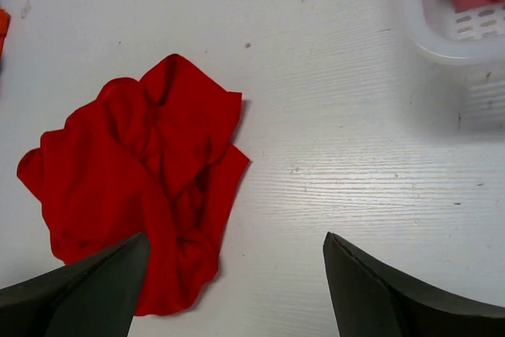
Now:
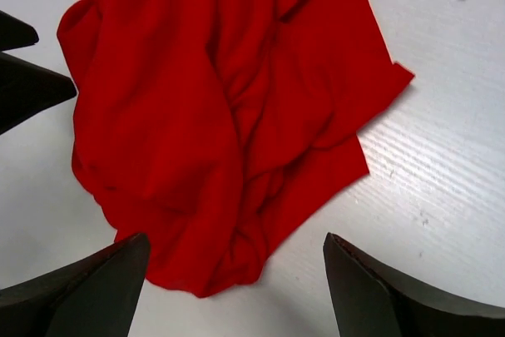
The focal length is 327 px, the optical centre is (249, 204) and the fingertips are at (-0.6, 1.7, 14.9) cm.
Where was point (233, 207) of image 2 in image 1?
[168, 219]
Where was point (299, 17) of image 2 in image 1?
[168, 98]
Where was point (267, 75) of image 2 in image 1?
[156, 134]
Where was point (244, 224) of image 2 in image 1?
[185, 233]
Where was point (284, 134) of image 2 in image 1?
[183, 162]
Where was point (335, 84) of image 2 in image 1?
[203, 121]
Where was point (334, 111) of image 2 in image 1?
[208, 135]
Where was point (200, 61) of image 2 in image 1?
[108, 142]
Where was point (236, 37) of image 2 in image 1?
[127, 122]
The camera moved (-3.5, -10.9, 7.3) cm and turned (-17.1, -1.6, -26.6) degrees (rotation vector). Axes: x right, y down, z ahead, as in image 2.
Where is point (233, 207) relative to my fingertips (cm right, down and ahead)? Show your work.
In image 1: (168, 219)
Lens distortion: small
Without the rotation = (168, 219) rotated by (17.1, 1.6, 26.6) degrees = (199, 85)
Parallax in y = 85 - 207 = -122 px
Pixels from centre = 85 - 204 = -119 px
Depth = (focal length × move down - pixels from centre × move ahead) / parallax = (327 × (-10.9) - (-119) × 7.3) / (-122) = (-3564.3 - (-868.7)) / (-122) = -2695.6 / (-122) = 22.1 cm
Right of the camera = (x - centre x) × depth / focal length = (233 - 249) × 22.1 / 327 = -1.1 cm
Down from the camera = (y - centre y) × depth / focal length = (207 - 204) × 22.1 / 327 = 0.2 cm
From the fingertips = (right, down, depth) - fingertips = (-1.1, 0.2, 22.1) - (-0.6, 1.7, 14.9) = (-0.5, -1.5, 7.2) cm
Is that point where the fingertips would close? no
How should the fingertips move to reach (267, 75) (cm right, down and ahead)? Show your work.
In image 1: (156, 134)
Lens distortion: small
Without the rotation = (156, 134) rotated by (17.1, 1.6, 26.6) degrees = (224, -13)
Parallax in y = -13 - 75 = -88 px
Pixels from centre = -13 - 204 = -217 px
Depth = (focal length × move down - pixels from centre × move ahead) / parallax = (327 × (-10.9) - (-217) × 7.3) / (-88) = (-3564.3 - (-1584.1)) / (-88) = -1980.2 / (-88) = 22.5 cm
Right of the camera = (x - centre x) × depth / focal length = (267 - 249) × 22.5 / 327 = 1.2 cm
Down from the camera = (y - centre y) × depth / focal length = (75 - 204) × 22.5 / 327 = -8.9 cm
From the fingertips = (right, down, depth) - fingertips = (1.2, -8.9, 22.5) - (-0.6, 1.7, 14.9) = (1.8, -10.6, 7.6) cm
Is that point where the fingertips would close? no
